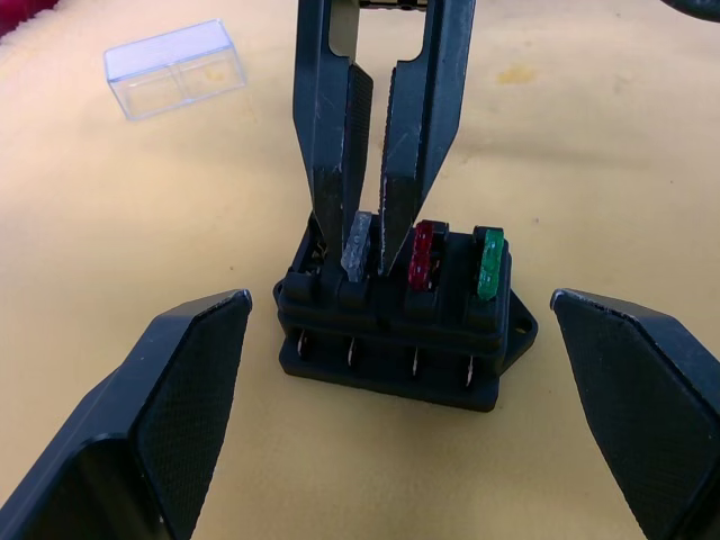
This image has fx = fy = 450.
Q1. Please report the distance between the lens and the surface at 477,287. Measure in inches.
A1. 4.4 in

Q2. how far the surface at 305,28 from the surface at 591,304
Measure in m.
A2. 0.087 m

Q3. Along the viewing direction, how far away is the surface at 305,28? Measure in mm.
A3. 102 mm

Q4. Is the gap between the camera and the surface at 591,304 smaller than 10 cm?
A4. yes

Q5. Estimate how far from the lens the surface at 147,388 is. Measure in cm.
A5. 6.0 cm

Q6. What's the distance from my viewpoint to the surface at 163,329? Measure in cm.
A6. 7.1 cm

